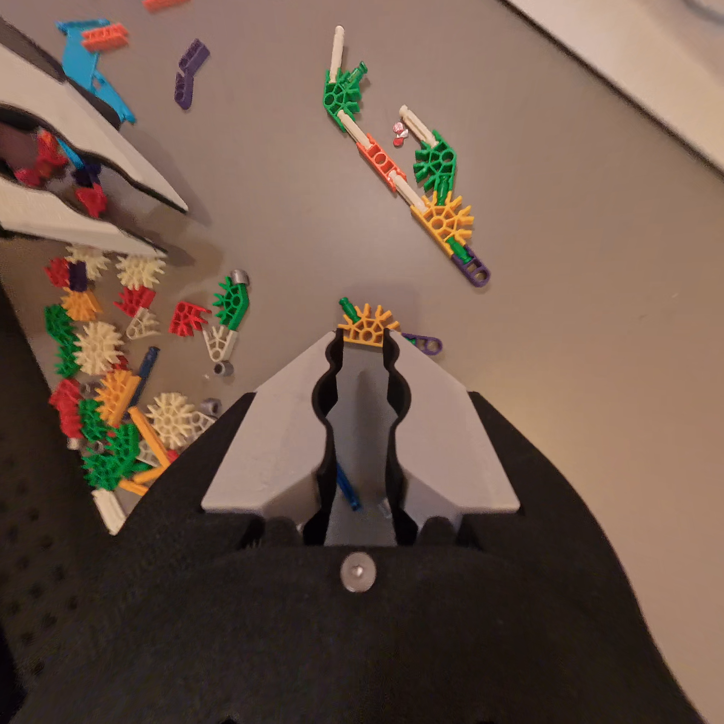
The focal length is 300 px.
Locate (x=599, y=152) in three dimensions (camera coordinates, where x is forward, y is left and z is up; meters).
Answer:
(0.156, -0.122, 0.108)

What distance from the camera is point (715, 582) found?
0.449 feet

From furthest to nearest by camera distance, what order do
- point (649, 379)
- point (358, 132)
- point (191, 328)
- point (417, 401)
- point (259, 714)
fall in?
1. point (191, 328)
2. point (358, 132)
3. point (649, 379)
4. point (417, 401)
5. point (259, 714)

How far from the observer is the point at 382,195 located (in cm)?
18.3

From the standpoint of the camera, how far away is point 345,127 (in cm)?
18.7

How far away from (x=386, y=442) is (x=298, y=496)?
114 mm

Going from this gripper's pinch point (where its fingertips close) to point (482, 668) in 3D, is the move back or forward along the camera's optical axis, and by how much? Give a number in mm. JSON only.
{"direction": "back", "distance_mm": 112}

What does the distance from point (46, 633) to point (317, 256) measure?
0.300m

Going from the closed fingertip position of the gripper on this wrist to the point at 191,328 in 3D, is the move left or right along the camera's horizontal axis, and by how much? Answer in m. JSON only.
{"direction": "left", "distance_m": 0.118}

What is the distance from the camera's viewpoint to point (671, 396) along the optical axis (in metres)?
0.144

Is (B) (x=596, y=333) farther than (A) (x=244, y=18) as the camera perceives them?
No

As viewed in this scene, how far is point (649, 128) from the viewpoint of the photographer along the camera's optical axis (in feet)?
0.496

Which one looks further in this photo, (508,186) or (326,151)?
(326,151)

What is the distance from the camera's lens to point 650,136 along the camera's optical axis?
0.495 ft

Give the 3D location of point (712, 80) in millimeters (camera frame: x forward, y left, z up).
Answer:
(142, -164, 132)

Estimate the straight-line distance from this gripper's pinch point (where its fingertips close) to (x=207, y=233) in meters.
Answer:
0.145

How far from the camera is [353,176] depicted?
7.42 inches

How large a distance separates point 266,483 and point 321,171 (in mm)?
195

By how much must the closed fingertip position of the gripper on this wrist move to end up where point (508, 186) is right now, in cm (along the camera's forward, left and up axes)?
(1.4, -8.0, 8.1)

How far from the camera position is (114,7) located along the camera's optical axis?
0.244 meters

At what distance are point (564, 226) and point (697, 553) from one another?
167mm

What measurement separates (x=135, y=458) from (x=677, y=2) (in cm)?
39.5

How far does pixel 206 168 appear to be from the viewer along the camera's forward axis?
215 millimetres

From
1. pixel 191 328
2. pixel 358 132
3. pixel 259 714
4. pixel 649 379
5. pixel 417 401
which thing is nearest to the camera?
pixel 259 714

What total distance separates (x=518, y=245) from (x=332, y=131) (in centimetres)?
13.6

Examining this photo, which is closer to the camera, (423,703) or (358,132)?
(423,703)

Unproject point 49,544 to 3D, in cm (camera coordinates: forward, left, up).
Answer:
(20.4, 21.0, -12.3)
